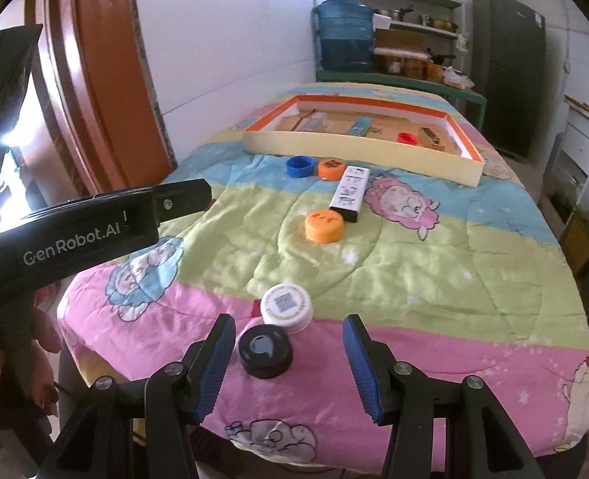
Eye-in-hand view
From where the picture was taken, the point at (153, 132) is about 28.0 centimetres away.
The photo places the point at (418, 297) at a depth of 14.7 centimetres.
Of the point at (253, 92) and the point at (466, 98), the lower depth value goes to the point at (253, 92).
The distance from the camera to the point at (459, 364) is 11.0 centimetres.
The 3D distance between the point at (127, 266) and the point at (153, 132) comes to 19.7 centimetres.
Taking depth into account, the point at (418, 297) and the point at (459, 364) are 5.3 centimetres apart.
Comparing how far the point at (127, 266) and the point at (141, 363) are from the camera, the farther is the point at (127, 266).
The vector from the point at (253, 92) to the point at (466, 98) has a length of 96.5 centimetres.
